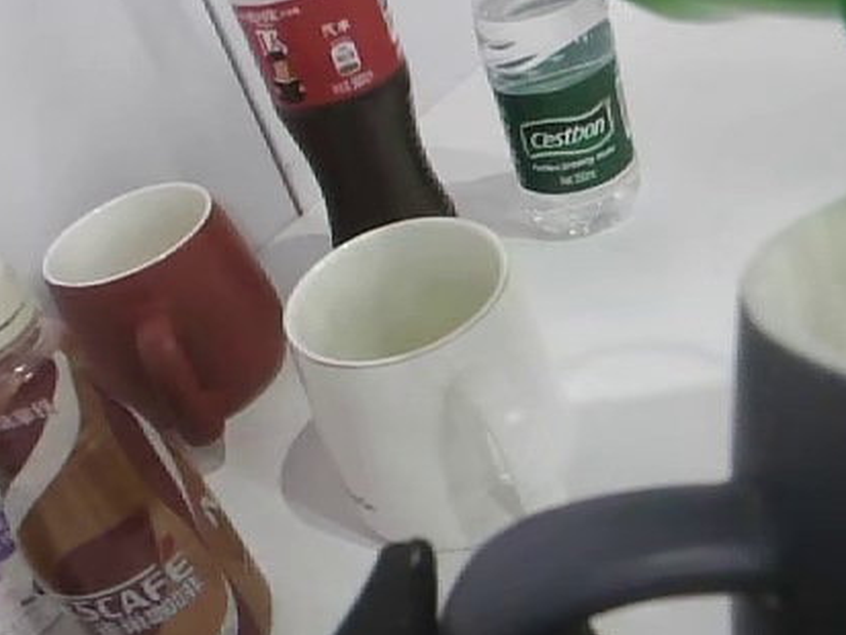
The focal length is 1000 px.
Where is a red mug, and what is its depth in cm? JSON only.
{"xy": [160, 304], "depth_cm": 41.5}
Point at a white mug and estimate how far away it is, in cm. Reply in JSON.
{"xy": [416, 371], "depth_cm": 31.7}
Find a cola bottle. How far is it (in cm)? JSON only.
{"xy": [334, 76], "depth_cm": 41.4}
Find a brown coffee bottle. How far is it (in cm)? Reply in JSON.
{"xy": [101, 504], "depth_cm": 29.1}
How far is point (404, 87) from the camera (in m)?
0.443
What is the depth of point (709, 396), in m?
0.382
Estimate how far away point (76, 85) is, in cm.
48.1
